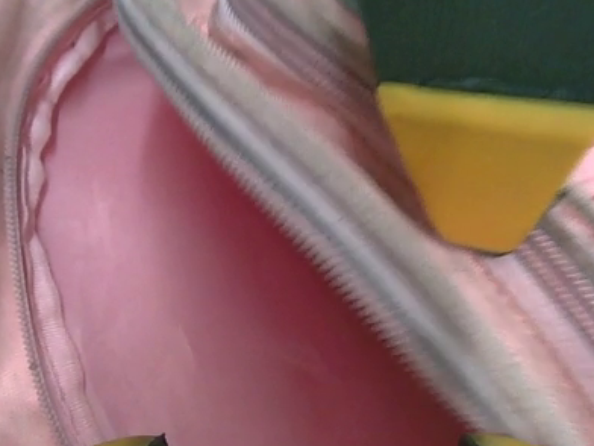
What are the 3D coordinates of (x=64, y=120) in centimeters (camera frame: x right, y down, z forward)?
(-6.4, -2.8, 16.5)

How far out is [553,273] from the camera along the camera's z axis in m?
0.10

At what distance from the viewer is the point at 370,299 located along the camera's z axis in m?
0.09

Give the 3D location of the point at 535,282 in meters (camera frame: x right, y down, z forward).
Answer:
(0.044, 0.011, 0.107)

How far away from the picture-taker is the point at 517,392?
0.09 meters

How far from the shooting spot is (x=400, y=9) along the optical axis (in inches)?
3.09

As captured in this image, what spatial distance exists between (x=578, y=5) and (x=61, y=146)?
13.6 centimetres

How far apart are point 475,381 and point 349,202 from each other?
0.114ft

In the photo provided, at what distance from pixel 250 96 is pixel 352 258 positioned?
0.101 ft

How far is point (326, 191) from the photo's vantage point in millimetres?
89

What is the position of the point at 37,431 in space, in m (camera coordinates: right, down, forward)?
(-0.062, 0.049, 0.139)

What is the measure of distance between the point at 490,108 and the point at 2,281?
12.2cm

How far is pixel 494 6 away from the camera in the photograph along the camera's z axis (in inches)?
2.88

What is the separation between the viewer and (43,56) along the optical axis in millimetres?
162

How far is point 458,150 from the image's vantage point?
8.7 centimetres

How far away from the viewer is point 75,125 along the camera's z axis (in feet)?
0.54
